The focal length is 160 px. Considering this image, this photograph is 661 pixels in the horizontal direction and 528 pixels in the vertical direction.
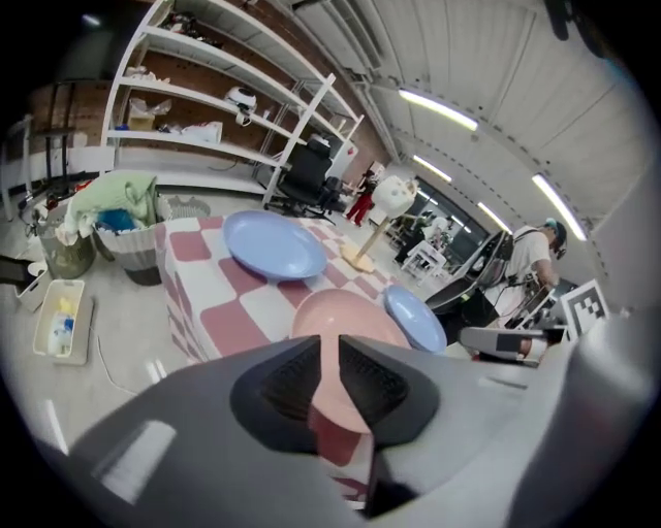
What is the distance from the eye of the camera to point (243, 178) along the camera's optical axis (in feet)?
6.274

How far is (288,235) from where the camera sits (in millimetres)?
423

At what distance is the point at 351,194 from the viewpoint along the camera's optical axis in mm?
3914

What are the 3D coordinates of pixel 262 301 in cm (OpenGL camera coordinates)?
(-11.3, -6.5, -23.1)

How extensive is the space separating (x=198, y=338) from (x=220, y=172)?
244.2 centimetres

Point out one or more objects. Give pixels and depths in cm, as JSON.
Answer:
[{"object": "pink plate", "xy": [346, 315], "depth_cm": 30.4}]

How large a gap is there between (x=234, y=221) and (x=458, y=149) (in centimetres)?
421.2

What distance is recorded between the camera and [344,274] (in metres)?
0.435

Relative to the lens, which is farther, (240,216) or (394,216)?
(394,216)

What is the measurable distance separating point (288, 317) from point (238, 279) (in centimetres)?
10.4

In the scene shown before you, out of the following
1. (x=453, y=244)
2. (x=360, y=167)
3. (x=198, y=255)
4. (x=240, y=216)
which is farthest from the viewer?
(x=453, y=244)

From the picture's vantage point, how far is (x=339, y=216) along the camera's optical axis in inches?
147.16

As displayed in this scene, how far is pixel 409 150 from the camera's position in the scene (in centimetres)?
394.8

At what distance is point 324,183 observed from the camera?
2.355 metres

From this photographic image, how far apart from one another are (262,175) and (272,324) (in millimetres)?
2799

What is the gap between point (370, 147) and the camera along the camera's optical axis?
386.7 cm

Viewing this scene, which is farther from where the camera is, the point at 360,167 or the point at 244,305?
the point at 360,167

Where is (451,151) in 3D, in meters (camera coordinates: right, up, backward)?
(2.703, 2.530, -2.564)
